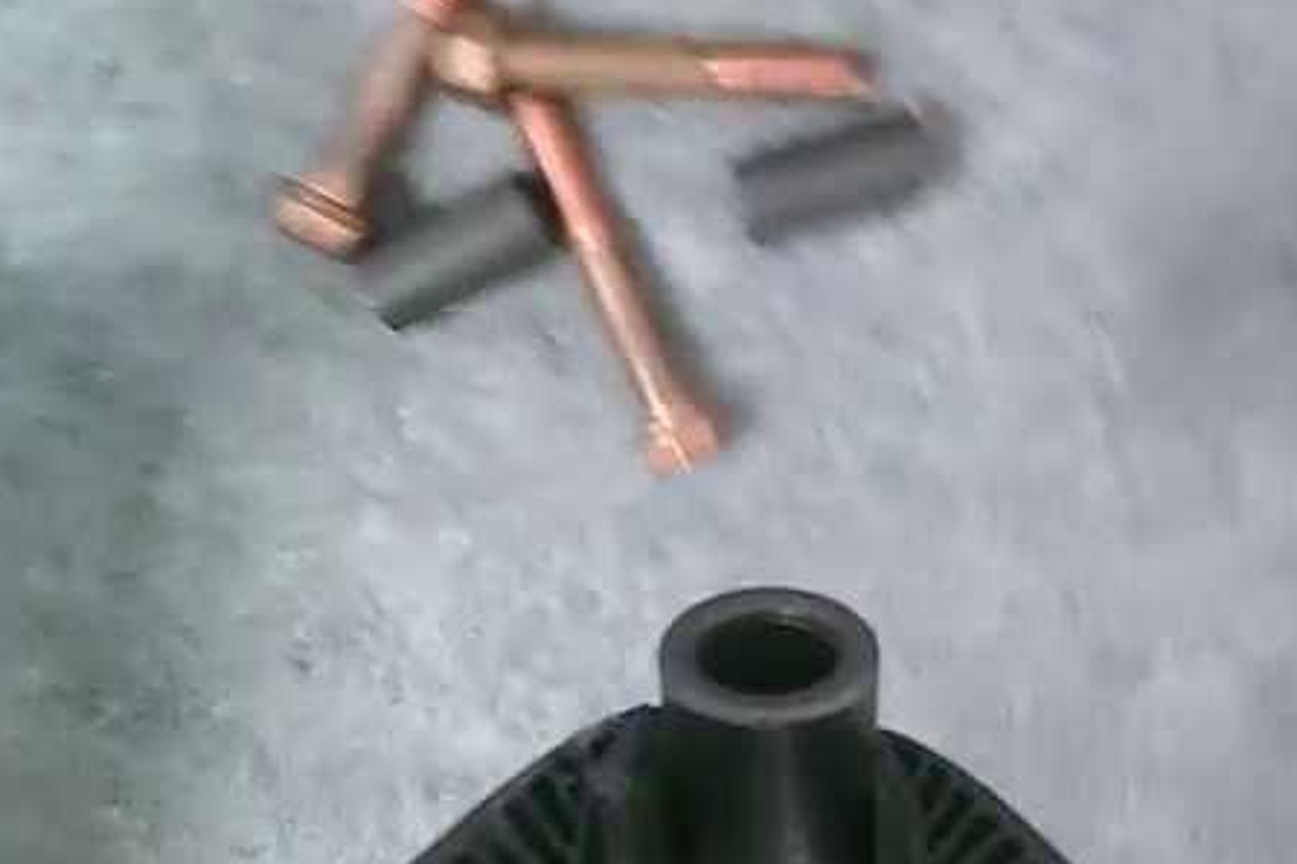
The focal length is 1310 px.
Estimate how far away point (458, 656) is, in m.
0.265
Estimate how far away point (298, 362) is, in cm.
25.5
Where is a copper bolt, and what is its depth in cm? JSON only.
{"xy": [679, 429], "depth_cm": 24.3}
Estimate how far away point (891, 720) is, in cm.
26.6
